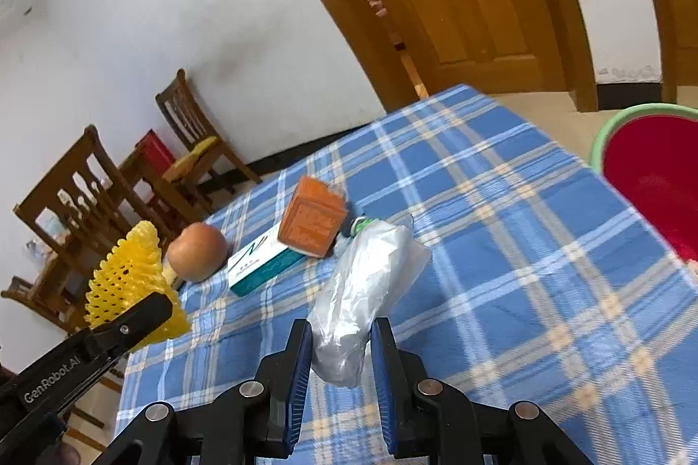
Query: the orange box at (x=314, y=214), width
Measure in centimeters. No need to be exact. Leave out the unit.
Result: 5
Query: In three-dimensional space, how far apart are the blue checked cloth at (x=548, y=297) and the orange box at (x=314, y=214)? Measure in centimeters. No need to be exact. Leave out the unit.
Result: 18
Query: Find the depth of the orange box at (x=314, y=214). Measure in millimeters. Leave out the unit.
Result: 251
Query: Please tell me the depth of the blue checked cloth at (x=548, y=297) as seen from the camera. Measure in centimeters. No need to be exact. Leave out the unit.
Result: 16
